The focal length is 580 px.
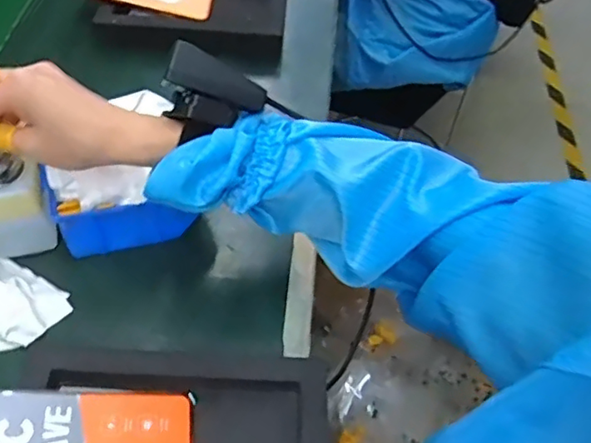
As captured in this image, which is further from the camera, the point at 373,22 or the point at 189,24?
the point at 373,22

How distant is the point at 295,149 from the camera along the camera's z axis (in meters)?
0.41

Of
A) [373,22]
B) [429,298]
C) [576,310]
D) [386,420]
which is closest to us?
[576,310]

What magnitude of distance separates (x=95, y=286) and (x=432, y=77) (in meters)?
0.77

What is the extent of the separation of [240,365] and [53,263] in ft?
0.64

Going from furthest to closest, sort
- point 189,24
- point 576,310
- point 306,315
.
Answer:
1. point 189,24
2. point 306,315
3. point 576,310

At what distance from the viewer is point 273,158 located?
40.0cm

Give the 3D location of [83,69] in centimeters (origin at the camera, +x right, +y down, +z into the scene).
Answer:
(-27.0, -19.4, 72.3)

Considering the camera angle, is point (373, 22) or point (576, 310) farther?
point (373, 22)

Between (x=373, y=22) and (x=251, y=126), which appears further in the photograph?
(x=373, y=22)

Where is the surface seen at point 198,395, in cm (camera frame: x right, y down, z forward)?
(-7.2, 12.9, 41.9)

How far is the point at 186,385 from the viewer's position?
42.0cm

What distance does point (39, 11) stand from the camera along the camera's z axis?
72.3 centimetres

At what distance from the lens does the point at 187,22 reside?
66.9 centimetres

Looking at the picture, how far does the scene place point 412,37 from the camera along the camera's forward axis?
3.345 feet

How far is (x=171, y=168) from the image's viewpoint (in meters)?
0.38

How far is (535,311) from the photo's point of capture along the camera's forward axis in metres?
0.30

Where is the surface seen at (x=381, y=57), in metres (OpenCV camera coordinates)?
(0.148, -0.285, 1.032)

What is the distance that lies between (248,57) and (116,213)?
11.72 inches

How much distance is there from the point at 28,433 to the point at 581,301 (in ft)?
1.11

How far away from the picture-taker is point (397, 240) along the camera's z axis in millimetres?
389

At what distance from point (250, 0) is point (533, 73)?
48.08 inches

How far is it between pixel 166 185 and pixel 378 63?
2.445ft
